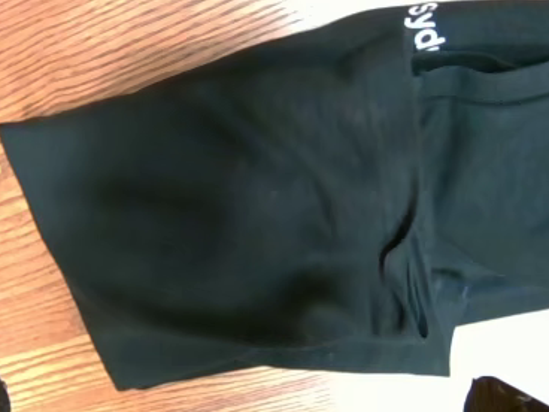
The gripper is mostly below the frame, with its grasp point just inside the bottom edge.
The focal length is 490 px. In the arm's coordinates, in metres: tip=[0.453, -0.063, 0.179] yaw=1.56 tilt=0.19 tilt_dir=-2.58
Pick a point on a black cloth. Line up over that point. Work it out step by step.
Black cloth: at (421, 170)
Spot straight below the gripper: (267, 191)
Error right in the picture ≈ 0.077 m
Error up in the picture ≈ 0.016 m
Picture right, in the arm's axes = (cos(yaw), sin(yaw)) = (cos(1.56), sin(1.56)) = (0.011, 1.000)
Picture up, in the arm's axes = (-sin(yaw), cos(yaw)) = (-1.000, 0.011)
Move = error right × picture right + error up × picture up = 0.077 × (0.011, 1.000) + 0.016 × (-1.000, 0.011) = (-0.015, 0.077) m
New position = tip + move = (0.453, -0.063) + (-0.015, 0.077) = (0.438, 0.014) m
Distance to move = √((-0.015)² + 0.077²) = 0.078 m
Lined up before moving (within 0.02 m)? 0.078 ≥ 0.02, so no
